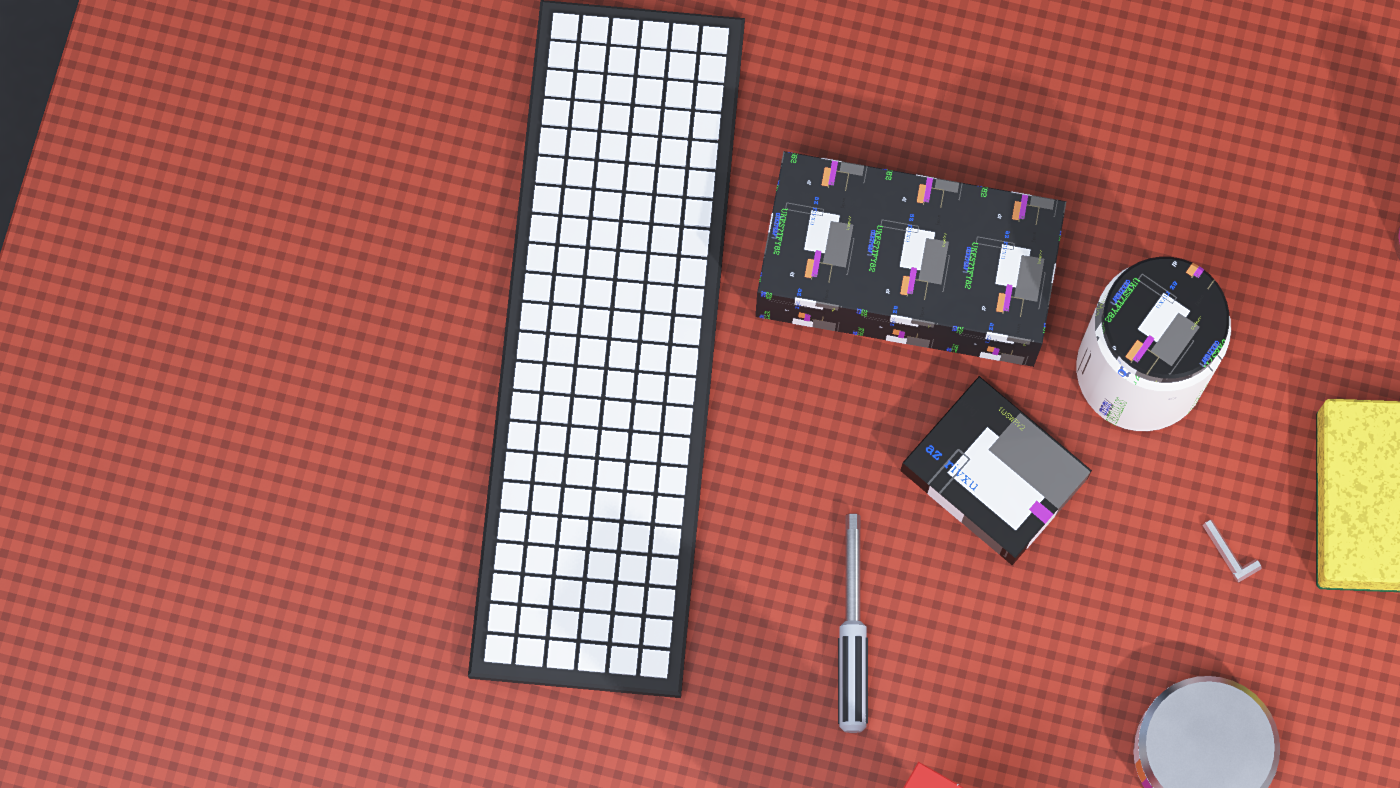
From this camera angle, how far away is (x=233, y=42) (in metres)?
2.405

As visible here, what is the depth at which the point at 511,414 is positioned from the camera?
233.2cm

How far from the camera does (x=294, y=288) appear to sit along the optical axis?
2.368 metres

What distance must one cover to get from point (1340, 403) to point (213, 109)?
0.727 metres

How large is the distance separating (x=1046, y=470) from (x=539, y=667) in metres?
0.332

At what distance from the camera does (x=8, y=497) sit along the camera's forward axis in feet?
7.665

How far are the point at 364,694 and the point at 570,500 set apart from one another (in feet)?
0.565

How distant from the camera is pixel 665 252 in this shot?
2.358m

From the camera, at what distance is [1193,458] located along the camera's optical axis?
2.345 m

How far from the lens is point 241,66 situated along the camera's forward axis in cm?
240.1

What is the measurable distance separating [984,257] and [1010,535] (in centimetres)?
17.0

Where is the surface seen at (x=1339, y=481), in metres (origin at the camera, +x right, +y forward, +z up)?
(0.389, 2.307, -0.053)

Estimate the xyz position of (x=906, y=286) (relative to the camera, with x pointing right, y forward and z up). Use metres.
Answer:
(0.126, 2.306, 0.065)

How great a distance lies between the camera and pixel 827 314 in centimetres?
232.6
